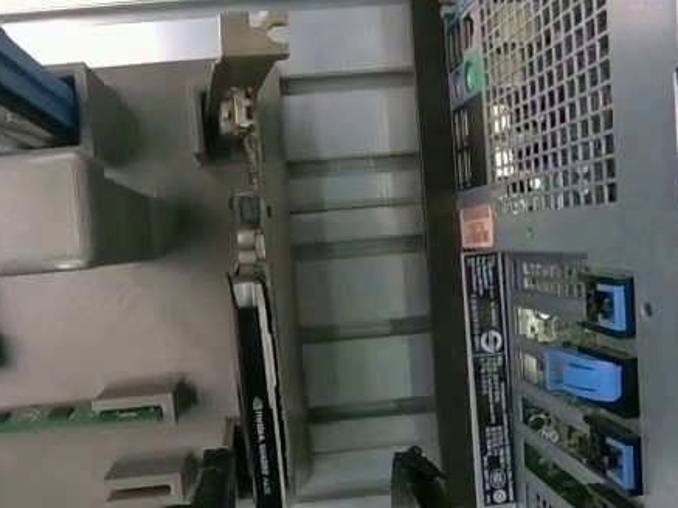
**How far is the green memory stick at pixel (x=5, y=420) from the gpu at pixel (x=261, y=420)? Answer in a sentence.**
It comes to 13.7 cm.

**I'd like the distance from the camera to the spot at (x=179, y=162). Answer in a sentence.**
I'd estimate 28.6 cm.

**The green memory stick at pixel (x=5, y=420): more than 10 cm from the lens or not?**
Yes

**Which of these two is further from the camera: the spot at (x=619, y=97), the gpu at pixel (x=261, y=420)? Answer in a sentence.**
The gpu at pixel (x=261, y=420) is more distant.

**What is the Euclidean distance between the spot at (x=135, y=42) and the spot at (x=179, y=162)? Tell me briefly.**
~6.1 cm

